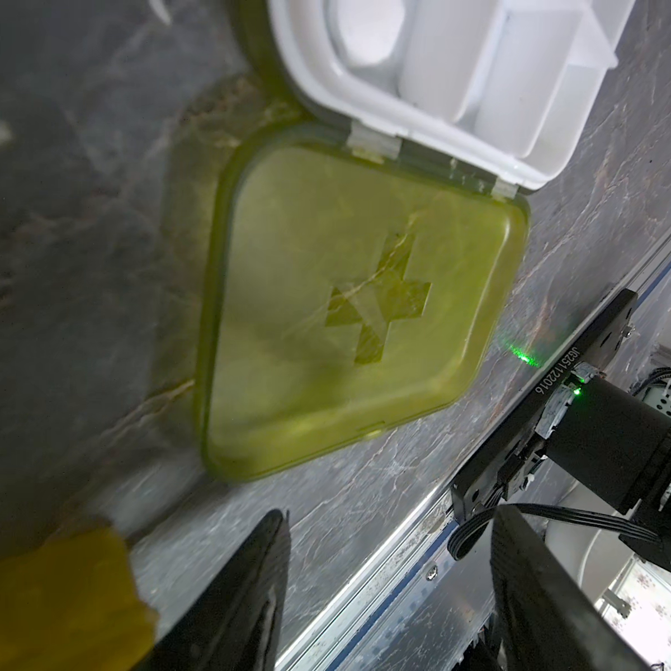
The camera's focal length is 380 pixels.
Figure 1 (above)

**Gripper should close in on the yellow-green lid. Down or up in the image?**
up

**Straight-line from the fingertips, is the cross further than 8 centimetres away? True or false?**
false

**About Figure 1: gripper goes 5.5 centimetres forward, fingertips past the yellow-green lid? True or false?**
true

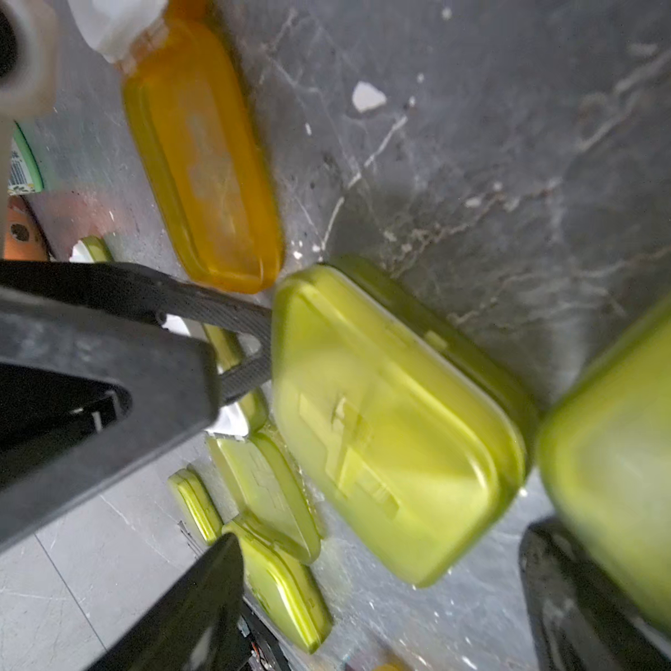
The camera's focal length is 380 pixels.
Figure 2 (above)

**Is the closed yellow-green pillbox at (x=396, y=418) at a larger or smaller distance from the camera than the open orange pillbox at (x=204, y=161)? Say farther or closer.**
closer

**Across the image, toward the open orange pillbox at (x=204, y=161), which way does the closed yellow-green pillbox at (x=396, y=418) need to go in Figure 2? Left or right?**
left

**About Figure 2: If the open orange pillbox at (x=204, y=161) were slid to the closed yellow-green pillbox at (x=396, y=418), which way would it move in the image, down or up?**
down

